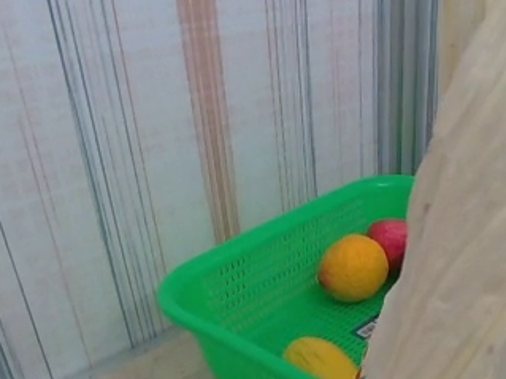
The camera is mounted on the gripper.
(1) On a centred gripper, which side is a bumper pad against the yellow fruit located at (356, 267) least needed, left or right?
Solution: left
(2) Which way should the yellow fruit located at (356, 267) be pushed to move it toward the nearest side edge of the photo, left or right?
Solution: right
